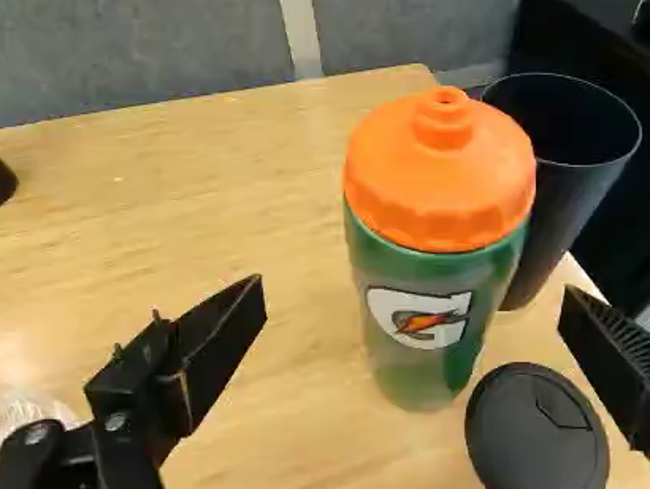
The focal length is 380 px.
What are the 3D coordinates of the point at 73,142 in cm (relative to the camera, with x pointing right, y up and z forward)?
(-27.9, 11.9, 49.0)

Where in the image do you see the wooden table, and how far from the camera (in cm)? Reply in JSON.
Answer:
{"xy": [287, 446], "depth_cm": 26.0}

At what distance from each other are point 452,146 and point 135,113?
501mm

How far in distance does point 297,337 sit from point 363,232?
19.2 cm

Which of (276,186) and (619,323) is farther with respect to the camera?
(276,186)

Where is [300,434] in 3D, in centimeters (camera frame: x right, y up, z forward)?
(-1.3, -11.9, 26.2)

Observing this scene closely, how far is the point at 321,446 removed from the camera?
0.256 metres

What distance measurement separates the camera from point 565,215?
181 mm

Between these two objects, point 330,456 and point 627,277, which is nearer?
point 330,456

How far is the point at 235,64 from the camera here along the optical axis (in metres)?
0.535

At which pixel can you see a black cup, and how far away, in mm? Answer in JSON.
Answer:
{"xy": [574, 150], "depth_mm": 217}

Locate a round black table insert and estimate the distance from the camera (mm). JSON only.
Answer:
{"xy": [538, 443], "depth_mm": 226}

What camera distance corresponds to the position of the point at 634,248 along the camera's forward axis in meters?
0.401

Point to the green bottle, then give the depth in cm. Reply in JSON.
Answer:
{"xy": [420, 358], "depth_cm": 17.9}

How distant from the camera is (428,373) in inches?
7.72

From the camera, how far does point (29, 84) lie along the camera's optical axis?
1.719 ft

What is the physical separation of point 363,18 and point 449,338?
1.641 feet

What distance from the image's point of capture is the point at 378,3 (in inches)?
19.44

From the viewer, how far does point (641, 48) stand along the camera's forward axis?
327 millimetres

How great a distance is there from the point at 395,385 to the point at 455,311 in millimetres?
100
